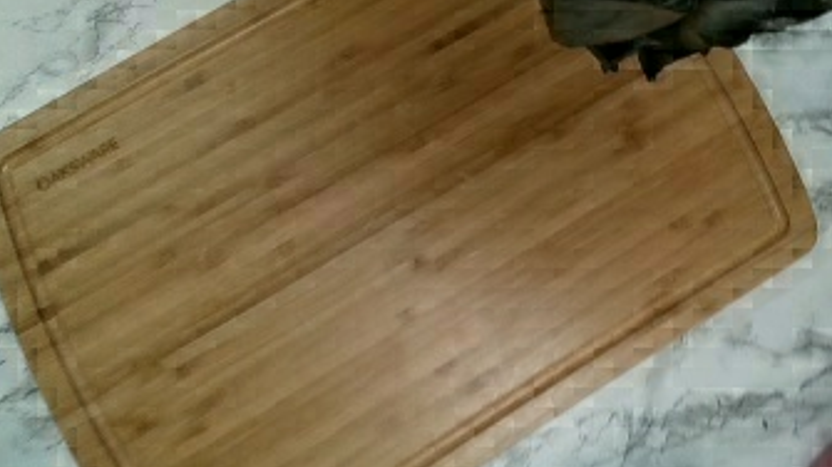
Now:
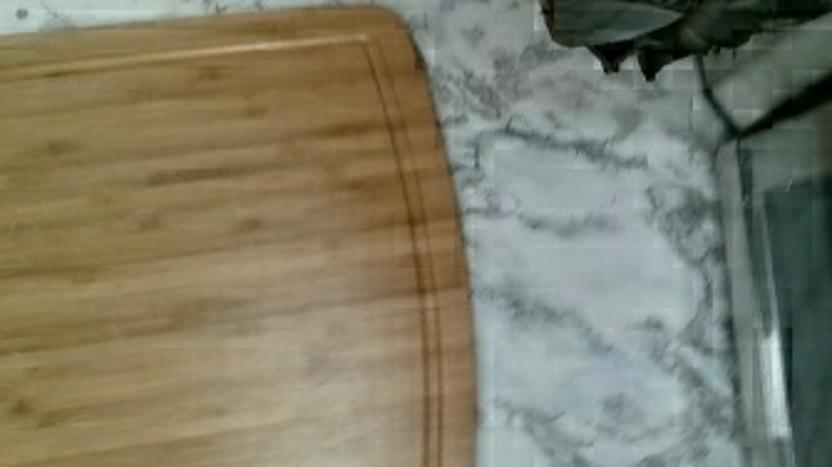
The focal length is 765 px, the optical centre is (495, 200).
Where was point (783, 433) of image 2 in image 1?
out of view
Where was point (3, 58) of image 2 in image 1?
[269, 4]
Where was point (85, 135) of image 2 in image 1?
[363, 35]
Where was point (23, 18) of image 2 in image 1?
out of view
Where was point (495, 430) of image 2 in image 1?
[791, 138]
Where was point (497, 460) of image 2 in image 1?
[804, 160]
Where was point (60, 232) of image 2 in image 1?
[382, 116]
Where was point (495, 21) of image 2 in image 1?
out of view
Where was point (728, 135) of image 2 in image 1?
out of view
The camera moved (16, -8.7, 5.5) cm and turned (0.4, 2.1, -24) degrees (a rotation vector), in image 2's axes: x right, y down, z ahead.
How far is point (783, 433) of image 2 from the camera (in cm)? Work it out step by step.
In image 1: out of view, so can't triangulate
Estimated depth ~ 39.1 cm
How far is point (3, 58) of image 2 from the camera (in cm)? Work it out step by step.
In image 1: (269, 4)
Lens distortion: small
With the camera's turn undone = (269, 4) rotated by (-0.4, -2.1, 24) degrees = (339, -74)
Shift in x = 339 - 3 = 336 px
Pixels from centre = 339 - 495 = -156 px
Depth = (focal length * move right - pixels from centre * move ahead) / shift = (765 * 16 - (-156) * 5.5) / 336 = (12240 - (-858)) / 336 = 13098 / 336 = 39.0 cm
